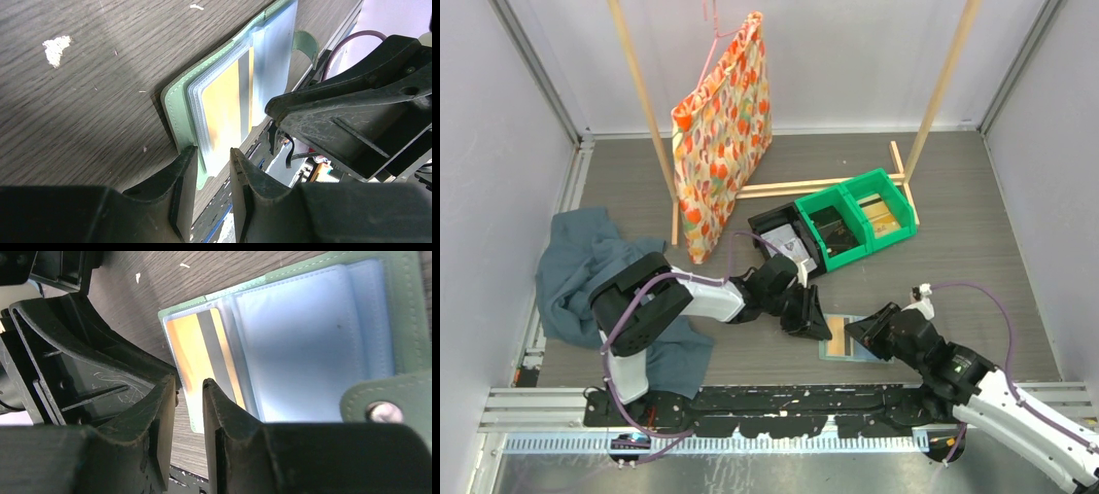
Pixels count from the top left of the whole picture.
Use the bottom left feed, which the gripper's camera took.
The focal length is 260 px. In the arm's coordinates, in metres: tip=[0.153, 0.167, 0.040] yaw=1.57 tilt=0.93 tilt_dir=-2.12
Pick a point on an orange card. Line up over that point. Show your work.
Orange card: at (191, 349)
Going straight down, the gripper lands at: (222, 367)
Gap right in the image ≈ -0.029 m
Gap up in the image ≈ 0.003 m
Image right, in the arm's axes = (cos(yaw), sin(yaw)) = (cos(1.57), sin(1.57)) = (0.001, 1.000)
Image up, in the arm's axes = (-sin(yaw), cos(yaw)) = (-1.000, 0.001)
Move = gap right * image right + gap up * image up = -0.029 * (0.001, 1.000) + 0.003 * (-1.000, 0.001) = (-0.003, -0.029) m
New position = tip + move = (0.153, 0.167) + (-0.003, -0.029) = (0.150, 0.138) m
Length of the move = sqrt((-0.003)^2 + (-0.029)^2) = 0.029 m
Already lined up (within 0.02 m)? 0.029 >= 0.02, so no
